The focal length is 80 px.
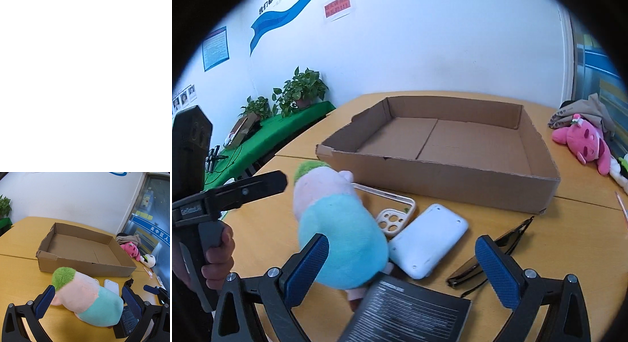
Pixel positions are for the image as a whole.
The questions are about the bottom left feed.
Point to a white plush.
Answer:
(149,260)

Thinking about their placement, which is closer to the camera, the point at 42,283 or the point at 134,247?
the point at 42,283

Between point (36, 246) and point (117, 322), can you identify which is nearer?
point (117, 322)

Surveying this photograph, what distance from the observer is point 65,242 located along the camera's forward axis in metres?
0.454

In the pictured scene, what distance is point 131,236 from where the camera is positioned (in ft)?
2.363

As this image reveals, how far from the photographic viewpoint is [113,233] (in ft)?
3.859

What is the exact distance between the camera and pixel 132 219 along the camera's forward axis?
100.1 cm

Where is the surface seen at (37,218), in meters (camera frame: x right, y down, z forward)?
(-0.557, -0.456, 0.742)

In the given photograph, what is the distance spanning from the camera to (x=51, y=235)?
0.424 metres

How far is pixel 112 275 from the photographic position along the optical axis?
34.1 cm

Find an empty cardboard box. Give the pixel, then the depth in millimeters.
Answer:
(84, 262), 244 millimeters

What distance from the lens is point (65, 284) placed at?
0.142 m

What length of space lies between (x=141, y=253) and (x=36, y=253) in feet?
3.561

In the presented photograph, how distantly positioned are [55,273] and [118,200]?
3.913 ft

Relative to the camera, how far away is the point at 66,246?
1.376ft

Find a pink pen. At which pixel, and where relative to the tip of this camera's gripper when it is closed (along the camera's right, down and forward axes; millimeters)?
[148,272], offset (536, 83, 396)

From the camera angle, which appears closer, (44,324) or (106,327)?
(44,324)

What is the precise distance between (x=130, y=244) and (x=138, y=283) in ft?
1.162

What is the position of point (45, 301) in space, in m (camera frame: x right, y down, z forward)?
(-0.047, 0.052, 0.075)

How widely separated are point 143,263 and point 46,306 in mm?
822

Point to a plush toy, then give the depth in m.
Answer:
(84,297), 0.135 m
